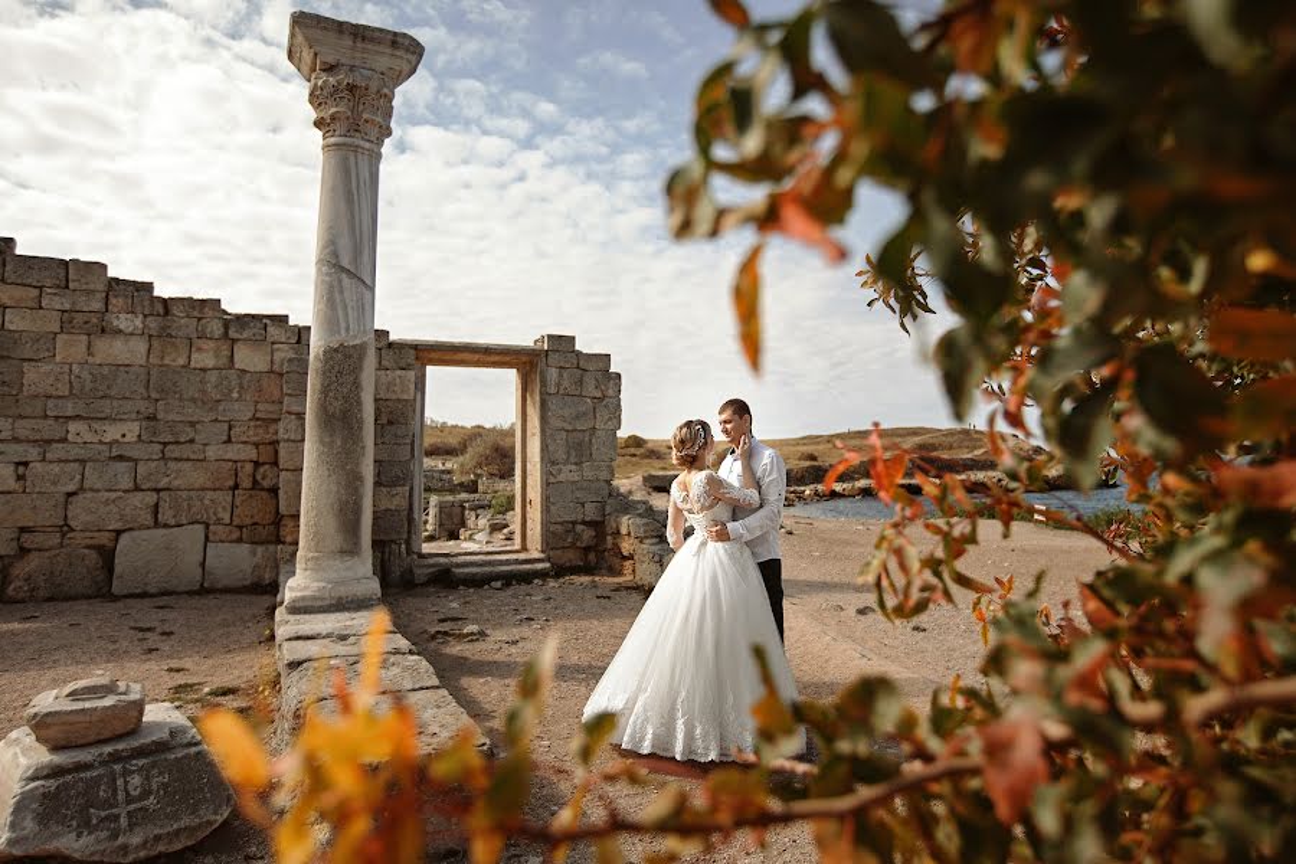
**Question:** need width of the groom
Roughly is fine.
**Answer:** I'd say 0.4 metres.

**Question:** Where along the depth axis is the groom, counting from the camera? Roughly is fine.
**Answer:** It's about 4.8 metres away.

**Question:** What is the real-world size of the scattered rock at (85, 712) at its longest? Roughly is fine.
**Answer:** 0.5 metres or so.

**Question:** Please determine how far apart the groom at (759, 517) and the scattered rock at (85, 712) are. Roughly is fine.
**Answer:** About 3.0 metres.

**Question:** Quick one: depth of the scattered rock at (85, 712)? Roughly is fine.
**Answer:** Approximately 3.6 metres.

